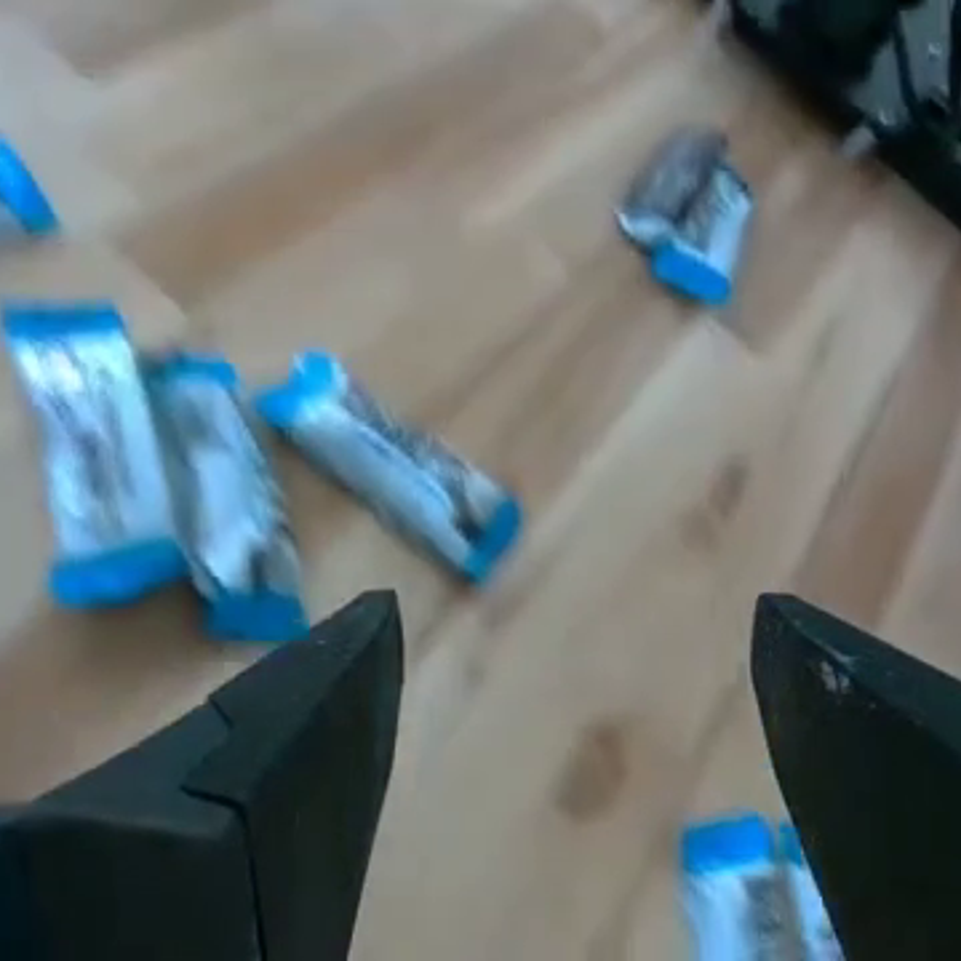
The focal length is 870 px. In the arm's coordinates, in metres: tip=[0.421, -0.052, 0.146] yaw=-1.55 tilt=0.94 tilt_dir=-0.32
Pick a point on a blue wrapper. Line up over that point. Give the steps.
Blue wrapper: at (118, 561)
Spot straight below the gripper: (316, 818)
Error right in the picture: about -0.063 m
Error up in the picture: about 0.058 m
Picture right, in the arm's axes = (cos(yaw), sin(yaw)) = (cos(-1.55), sin(-1.55)) = (0.021, -1.000)
Picture up, in the arm's axes = (-sin(yaw), cos(yaw)) = (1.000, 0.021)
Move = error right * picture right + error up * picture up = -0.063 * (0.021, -1.000) + 0.058 * (1.000, 0.021) = (0.057, 0.064) m
New position = tip + move = (0.421, -0.052) + (0.057, 0.064) = (0.478, 0.012) m
Length of the move = sqrt(0.057^2 + 0.064^2) = 0.086 m
Lined up before moving (within 0.02 m)? 0.086 >= 0.02, so no
